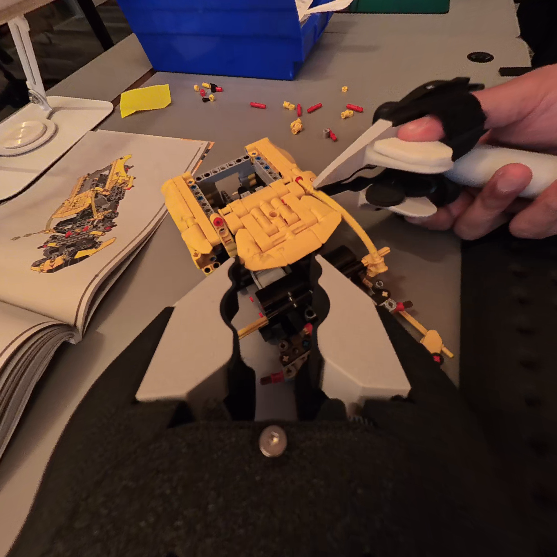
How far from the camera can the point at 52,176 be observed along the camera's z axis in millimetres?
296

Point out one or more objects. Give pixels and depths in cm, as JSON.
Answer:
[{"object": "open instruction booklet", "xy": [90, 211], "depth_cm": 25.7}, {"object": "thin yellow flex rod", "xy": [357, 229], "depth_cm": 15.5}, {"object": "half-built yellow Lego car", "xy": [271, 223], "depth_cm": 14.9}, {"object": "blue bin", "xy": [226, 36], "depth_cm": 34.0}, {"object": "grey tabletop", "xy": [407, 60], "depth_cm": 36.7}]

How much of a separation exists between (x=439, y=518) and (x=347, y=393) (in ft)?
0.094

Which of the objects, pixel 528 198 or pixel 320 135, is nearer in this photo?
pixel 528 198

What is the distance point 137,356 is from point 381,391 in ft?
0.237

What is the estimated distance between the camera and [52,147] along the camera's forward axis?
1.068 ft

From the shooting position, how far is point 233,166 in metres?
0.195

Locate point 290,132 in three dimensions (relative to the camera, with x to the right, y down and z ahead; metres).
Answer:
(0.015, -0.190, 0.303)

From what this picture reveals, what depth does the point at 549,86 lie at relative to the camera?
123mm

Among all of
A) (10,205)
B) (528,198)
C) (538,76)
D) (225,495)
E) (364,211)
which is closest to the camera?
(225,495)

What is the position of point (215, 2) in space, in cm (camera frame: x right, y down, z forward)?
(-8.2, -36.4, 30.8)

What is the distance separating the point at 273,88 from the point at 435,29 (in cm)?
32.4

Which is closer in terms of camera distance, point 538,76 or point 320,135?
point 538,76

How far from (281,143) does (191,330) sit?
28.6cm

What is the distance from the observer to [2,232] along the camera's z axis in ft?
0.766

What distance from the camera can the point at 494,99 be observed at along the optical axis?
0.429 ft

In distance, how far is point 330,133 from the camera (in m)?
0.287

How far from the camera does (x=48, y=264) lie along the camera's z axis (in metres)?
0.207
